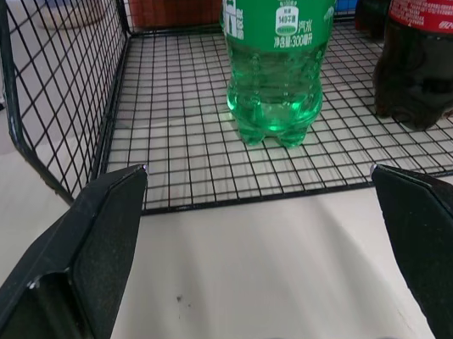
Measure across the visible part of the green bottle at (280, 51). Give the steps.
Physical size ≈ 5.2 cm
Opposite edges: (228, 51), (324, 51)
Size in the image = 324 − 228 = 96 px
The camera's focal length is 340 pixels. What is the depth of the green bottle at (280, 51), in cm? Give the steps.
Distance = focal length × physical size ÷ size in the image = 340 × 5.2 ÷ 96 = 18.4 cm
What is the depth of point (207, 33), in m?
0.380
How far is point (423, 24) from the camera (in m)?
0.184
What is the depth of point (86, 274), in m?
0.063
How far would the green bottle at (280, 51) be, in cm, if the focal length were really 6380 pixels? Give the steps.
Distance = focal length × physical size ÷ size in the image = 6380 × 5.2 ÷ 96 = 345.6 cm
